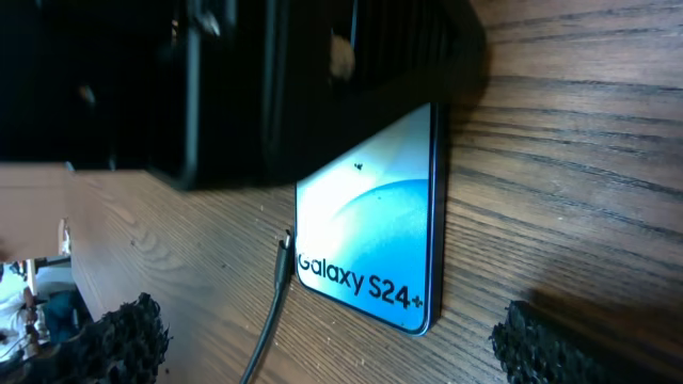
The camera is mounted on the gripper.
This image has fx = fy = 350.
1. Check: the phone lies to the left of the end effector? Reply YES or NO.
NO
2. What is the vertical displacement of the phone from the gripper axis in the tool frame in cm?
up 1 cm
